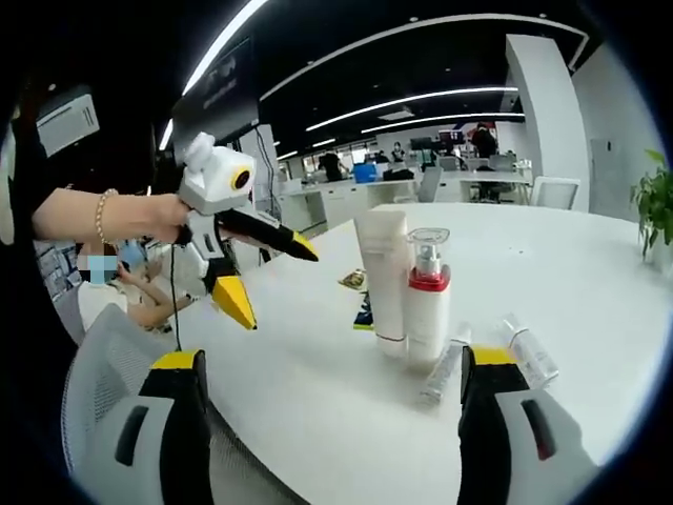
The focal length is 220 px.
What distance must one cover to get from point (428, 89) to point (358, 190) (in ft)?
10.429

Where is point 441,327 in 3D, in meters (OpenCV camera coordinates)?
(0.109, 0.075, 0.197)

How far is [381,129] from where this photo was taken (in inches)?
202.45

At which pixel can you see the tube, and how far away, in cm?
(385,276), 22.5 cm

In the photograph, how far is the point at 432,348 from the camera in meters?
0.206

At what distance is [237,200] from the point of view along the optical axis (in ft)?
0.765

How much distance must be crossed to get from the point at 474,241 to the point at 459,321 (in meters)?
0.339

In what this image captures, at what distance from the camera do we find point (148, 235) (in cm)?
20.0

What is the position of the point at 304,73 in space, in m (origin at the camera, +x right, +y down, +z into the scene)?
(-0.454, -2.838, 2.629)

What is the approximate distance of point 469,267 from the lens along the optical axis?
1.357 feet

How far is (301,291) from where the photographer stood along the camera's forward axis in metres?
0.486

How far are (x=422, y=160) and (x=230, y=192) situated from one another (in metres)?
5.535

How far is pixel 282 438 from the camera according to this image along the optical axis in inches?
6.84

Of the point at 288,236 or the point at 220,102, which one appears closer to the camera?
the point at 288,236

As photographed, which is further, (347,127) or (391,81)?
(347,127)

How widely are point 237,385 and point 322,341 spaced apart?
0.148 meters

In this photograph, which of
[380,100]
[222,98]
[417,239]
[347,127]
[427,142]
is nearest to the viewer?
[417,239]

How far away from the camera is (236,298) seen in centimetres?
16.6
